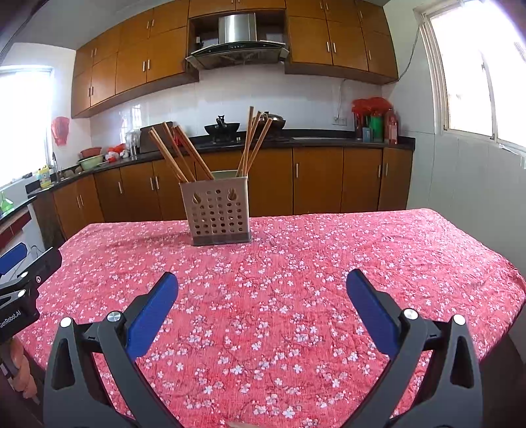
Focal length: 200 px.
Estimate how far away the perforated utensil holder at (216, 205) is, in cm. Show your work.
True size ≈ 12.8 cm
Edge pixels: (185, 210), (248, 205)
Size in the image = sqrt((248 - 185)^2 + (210 - 205)^2) = 63 px
Depth = focal length * true size / size in the image = 200 * 12.8 / 63 = 40.6 cm
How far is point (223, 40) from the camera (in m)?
1.31
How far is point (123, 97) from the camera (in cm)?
153.5
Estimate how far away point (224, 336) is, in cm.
21.6
